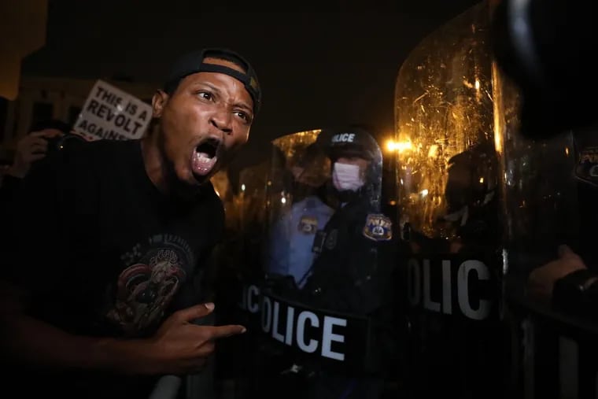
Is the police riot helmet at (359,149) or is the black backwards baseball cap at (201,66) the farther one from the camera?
the police riot helmet
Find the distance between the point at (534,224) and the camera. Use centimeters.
around 88.6 cm
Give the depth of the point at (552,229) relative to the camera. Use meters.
around 0.861 m
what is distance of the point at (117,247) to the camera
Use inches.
around 39.3 in
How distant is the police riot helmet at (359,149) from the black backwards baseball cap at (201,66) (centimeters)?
around 73.8 cm
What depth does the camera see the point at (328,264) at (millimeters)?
around 1597 mm
